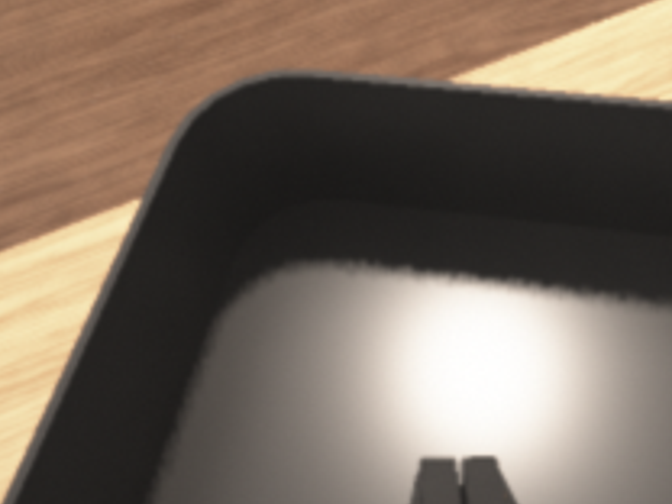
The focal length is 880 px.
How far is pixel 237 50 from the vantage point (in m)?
1.501

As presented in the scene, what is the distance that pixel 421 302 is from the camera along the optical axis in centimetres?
31.0

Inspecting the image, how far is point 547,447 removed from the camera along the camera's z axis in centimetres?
27.3

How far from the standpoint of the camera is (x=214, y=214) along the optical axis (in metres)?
0.312

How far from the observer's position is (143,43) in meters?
1.545

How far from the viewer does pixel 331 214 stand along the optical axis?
33.8cm

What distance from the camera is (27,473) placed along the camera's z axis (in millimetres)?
226
